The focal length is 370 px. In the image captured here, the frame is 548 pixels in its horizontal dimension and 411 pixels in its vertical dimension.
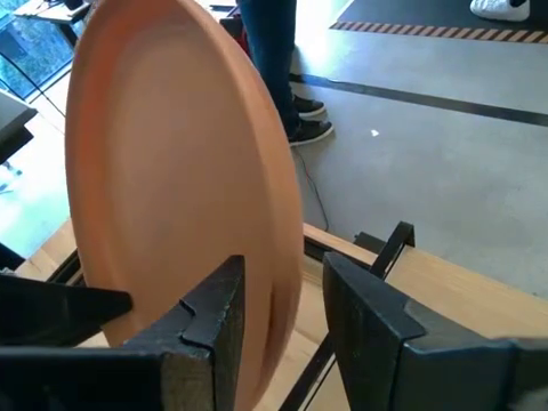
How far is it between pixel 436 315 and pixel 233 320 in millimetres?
39

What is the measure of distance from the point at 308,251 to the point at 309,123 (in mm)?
1486

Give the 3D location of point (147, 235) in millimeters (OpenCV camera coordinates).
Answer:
(-73, 17, 209)

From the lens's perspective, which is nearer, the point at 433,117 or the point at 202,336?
the point at 202,336

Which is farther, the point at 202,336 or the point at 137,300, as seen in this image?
the point at 137,300

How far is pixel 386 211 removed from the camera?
5.056 ft

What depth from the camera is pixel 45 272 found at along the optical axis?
0.629 meters

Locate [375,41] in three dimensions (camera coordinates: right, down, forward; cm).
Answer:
(61.3, -100.3, 230.6)

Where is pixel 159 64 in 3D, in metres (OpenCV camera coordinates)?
(-0.056, -0.069, 0.176)

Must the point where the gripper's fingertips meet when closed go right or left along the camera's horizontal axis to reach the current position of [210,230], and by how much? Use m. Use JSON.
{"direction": "left", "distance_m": 0.032}

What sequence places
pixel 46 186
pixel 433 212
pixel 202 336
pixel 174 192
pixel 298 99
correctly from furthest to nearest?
pixel 46 186, pixel 298 99, pixel 433 212, pixel 174 192, pixel 202 336

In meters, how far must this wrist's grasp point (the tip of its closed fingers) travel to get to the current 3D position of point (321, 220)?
1.498

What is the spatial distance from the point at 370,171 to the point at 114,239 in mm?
1560

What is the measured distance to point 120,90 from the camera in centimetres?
20.3

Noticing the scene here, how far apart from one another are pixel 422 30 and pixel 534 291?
1664 mm

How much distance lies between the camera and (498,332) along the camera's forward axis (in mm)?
275

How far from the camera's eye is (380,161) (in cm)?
171.3

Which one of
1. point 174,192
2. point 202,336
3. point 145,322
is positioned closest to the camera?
point 202,336

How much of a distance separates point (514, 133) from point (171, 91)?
181.5 centimetres

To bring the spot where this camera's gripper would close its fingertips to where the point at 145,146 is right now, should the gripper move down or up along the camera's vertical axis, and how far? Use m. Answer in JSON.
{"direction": "up", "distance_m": 0.051}

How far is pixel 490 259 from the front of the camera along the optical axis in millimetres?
1318

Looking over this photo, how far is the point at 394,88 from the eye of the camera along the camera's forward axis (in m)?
1.996

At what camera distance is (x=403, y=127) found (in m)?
1.809

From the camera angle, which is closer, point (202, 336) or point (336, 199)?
point (202, 336)

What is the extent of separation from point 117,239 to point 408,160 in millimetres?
1616

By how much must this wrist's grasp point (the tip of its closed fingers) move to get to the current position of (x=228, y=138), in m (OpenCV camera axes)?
(-0.022, -0.046, 0.038)

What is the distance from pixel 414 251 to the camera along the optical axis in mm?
329
